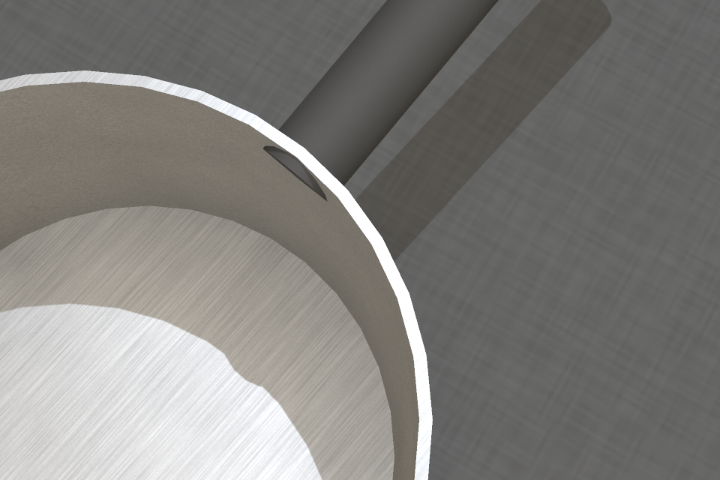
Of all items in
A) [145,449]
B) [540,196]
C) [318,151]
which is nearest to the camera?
[318,151]

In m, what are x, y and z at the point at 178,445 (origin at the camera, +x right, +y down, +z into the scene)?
(-0.055, 0.063, 0.340)

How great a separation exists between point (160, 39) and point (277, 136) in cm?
12.9

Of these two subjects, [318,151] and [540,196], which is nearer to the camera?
[318,151]

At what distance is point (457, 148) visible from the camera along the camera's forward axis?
371 mm

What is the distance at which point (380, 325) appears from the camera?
0.304 metres

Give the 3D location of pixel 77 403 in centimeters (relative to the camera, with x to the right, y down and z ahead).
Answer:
(-8.7, 5.0, 34.3)

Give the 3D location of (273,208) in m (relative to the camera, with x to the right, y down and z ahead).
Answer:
(-0.025, -0.009, 0.325)

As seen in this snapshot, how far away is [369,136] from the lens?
274 millimetres

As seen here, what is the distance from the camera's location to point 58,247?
0.357m

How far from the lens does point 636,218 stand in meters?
0.365

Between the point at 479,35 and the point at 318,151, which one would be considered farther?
the point at 479,35

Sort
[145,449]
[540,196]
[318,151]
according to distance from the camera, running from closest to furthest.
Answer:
[318,151]
[145,449]
[540,196]

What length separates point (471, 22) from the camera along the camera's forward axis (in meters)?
0.277

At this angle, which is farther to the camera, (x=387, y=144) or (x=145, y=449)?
(x=387, y=144)

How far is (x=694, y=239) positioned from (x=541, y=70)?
76 mm

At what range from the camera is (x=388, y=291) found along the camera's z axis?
26.7 cm

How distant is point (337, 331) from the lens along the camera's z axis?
35.0cm

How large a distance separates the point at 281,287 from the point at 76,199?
69mm

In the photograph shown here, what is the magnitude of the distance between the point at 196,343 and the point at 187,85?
9.0 centimetres

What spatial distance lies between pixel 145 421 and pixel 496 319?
11.4cm

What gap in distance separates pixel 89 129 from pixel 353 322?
10.3cm

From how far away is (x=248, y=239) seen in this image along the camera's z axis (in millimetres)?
358
